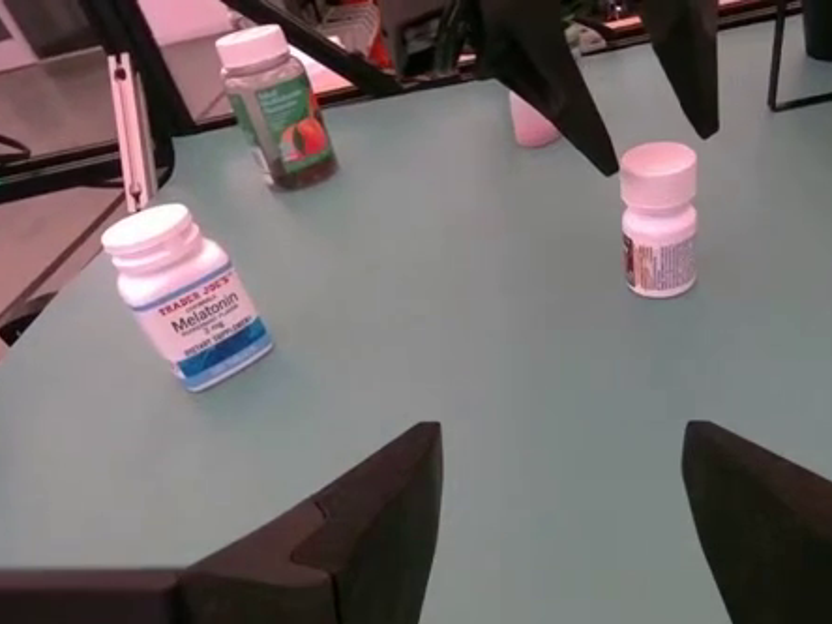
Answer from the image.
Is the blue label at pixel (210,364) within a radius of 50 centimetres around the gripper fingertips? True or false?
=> True
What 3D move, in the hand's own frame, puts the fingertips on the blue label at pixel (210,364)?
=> Left 15.7 centimetres; down 6.2 centimetres; forward 18.3 centimetres
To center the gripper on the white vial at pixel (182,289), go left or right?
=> left
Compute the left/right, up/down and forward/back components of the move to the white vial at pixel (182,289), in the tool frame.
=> Left 16.0 centimetres; down 2.1 centimetres; forward 17.5 centimetres
